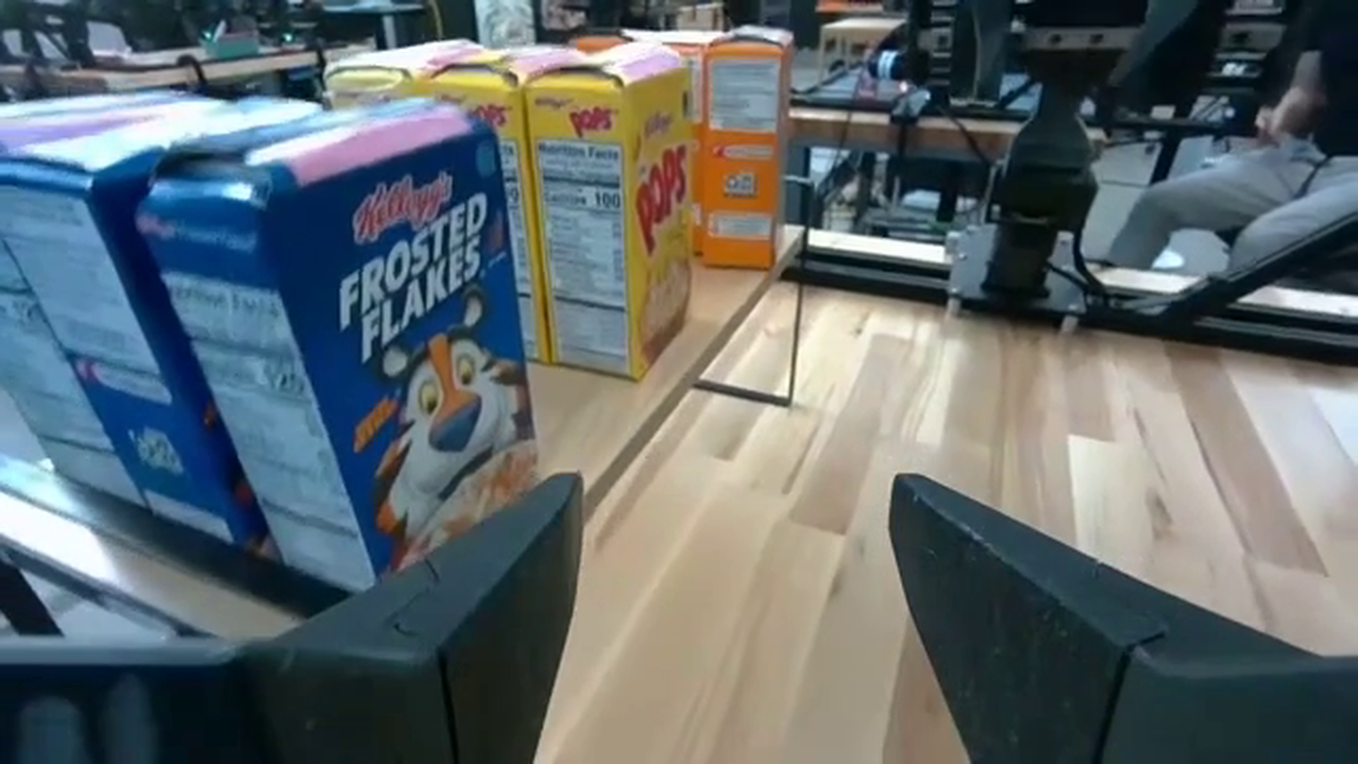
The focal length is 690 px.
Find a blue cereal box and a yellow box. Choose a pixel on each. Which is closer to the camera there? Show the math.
Blue cereal box: pixel (327, 234), depth ≈ 14.0 cm
Yellow box: pixel (610, 124), depth ≈ 24.8 cm
Comparison: 14.0 < 24.8
Closer: blue cereal box
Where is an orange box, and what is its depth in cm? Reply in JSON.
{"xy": [752, 51], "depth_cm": 35.2}
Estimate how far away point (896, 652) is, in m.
0.35
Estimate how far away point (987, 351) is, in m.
0.63
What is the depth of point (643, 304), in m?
0.29
